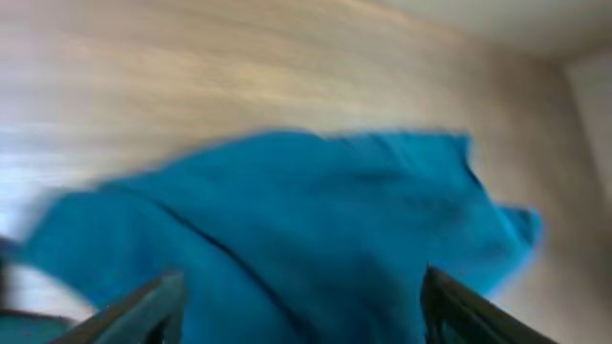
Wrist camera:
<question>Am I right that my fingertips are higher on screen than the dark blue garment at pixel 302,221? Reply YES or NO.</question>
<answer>NO.</answer>
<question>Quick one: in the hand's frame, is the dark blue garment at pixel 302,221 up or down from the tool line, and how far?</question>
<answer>The gripper should go 109 millimeters down.</answer>
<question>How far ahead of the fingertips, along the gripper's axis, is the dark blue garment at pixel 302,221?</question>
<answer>Looks like 188 millimeters.</answer>
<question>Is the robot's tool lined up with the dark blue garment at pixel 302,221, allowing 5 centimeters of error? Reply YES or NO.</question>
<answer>NO</answer>
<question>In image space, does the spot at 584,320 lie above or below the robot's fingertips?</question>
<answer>In the image, the spot at 584,320 is below the robot's fingertips.</answer>
